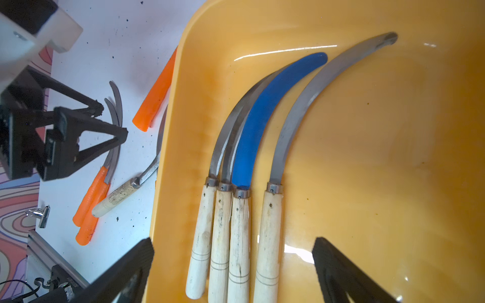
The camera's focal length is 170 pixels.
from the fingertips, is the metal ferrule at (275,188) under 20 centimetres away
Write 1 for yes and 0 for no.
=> 1
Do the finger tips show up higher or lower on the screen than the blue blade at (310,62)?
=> Lower.
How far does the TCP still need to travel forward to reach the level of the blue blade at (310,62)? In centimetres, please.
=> 13.7 centimetres.
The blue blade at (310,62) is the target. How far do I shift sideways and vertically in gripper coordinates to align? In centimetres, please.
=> Right 7.8 centimetres / up 8.7 centimetres.
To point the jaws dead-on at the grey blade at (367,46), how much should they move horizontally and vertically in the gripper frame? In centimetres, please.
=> Right 12.0 centimetres / up 9.9 centimetres.
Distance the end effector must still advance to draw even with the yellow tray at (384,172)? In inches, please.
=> 2.6 inches.
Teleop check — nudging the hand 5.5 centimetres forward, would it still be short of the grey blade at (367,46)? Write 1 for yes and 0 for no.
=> 1
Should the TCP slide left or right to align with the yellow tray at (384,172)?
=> Right.
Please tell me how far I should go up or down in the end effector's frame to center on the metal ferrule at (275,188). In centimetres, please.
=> Down 2.3 centimetres.
